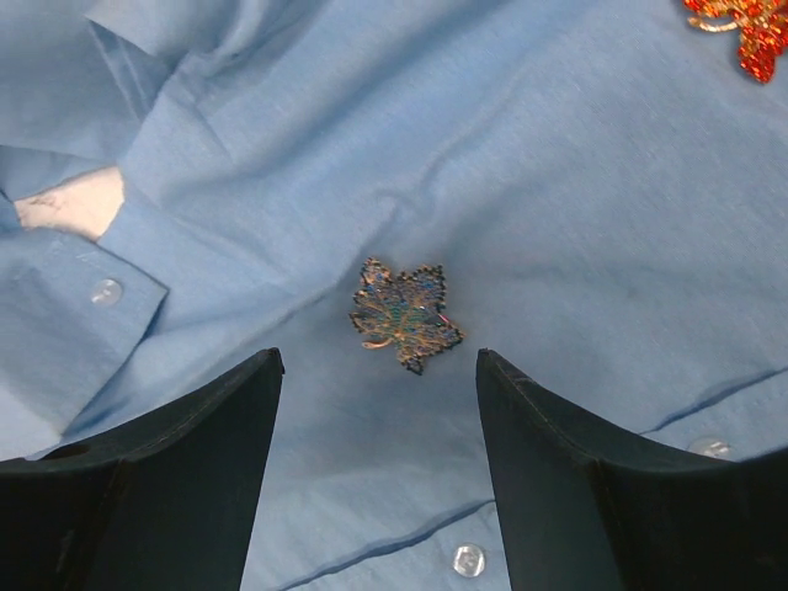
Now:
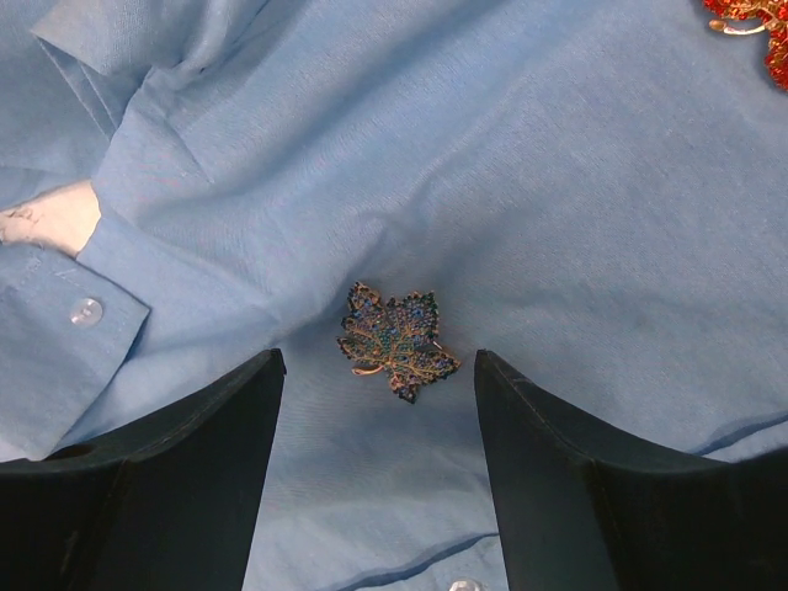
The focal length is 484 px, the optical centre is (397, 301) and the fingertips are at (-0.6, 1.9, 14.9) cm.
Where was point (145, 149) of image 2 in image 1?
[174, 133]
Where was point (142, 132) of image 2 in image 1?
[172, 116]
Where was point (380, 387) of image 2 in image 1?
[389, 359]
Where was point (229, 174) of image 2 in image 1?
[252, 156]
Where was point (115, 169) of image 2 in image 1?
[143, 152]
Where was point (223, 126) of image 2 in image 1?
[248, 111]
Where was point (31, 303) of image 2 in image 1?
[53, 283]
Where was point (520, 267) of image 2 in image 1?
[520, 241]
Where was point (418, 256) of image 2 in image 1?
[426, 232]
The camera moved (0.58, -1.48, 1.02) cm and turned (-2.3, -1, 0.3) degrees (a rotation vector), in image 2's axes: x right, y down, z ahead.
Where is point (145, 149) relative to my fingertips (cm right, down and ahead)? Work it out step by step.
In image 1: (174, 133)
Lens distortion: small
Corrected for the turn = (174, 133) rotated by (2.3, 1, -0.3) degrees = (180, 114)
Disparity in x = 180 - 145 = 35 px
Pixels from centre = 180 - 397 = -217 px
Depth = (focal length × move right - pixels from centre × move ahead) / disparity = (484 × 0.58 - (-217) × 1.02) / 35 = (280.72 - (-221.34)) / 35 = 502.06 / 35 = 14.3 cm
Right of the camera = (x - centre x) × depth / focal length = (145 - 397) × 14.3 / 484 = -7.4 cm
Down from the camera = (y - centre y) × depth / focal length = (149 - 301) × 14.3 / 484 = -4.5 cm
Offset = (right, down, depth) - fingertips = (-7.4, -4.5, 14.3) - (-0.6, 1.9, 14.9) = (-6.8, -6.4, -0.6) cm
Would the fingertips close on that exact spot? no
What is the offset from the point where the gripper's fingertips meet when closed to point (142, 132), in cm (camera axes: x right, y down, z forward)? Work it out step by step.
In image 1: (172, 116)
Lens distortion: small
Corrected for the turn = (172, 116) rotated by (2.3, 1, -0.3) degrees = (178, 96)
Disparity in x = 178 - 142 = 36 px
Pixels from centre = 178 - 397 = -219 px
Depth = (focal length × move right - pixels from centre × move ahead) / disparity = (484 × 0.58 - (-219) × 1.02) / 36 = (280.72 - (-223.38)) / 36 = 504.1 / 36 = 14.0 cm
Right of the camera ≈ -7.5 cm
Down from the camera ≈ -5.0 cm
Offset = (right, down, depth) - fingertips = (-7.5, -5.0, 14.0) - (-0.6, 1.9, 14.9) = (-6.9, -6.9, -0.9) cm
Would the fingertips close on that exact spot? no
